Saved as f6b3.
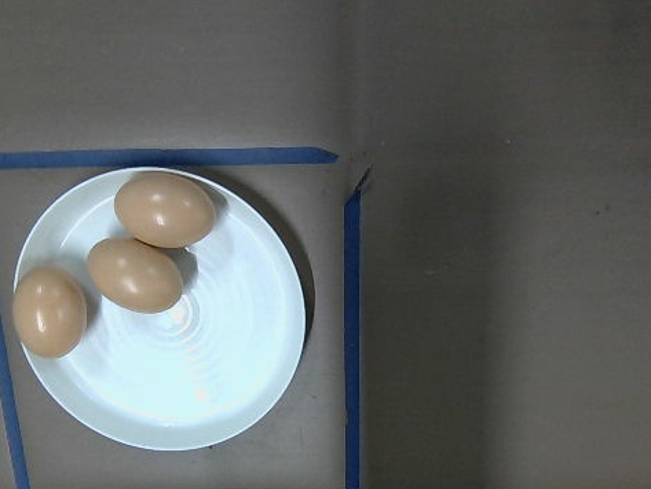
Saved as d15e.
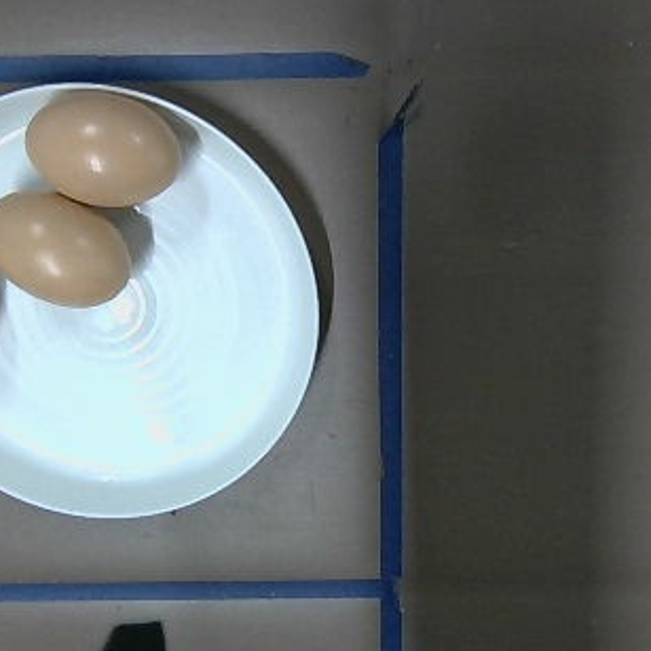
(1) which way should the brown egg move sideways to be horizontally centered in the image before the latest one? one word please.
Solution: right
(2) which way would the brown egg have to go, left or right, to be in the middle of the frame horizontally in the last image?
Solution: right
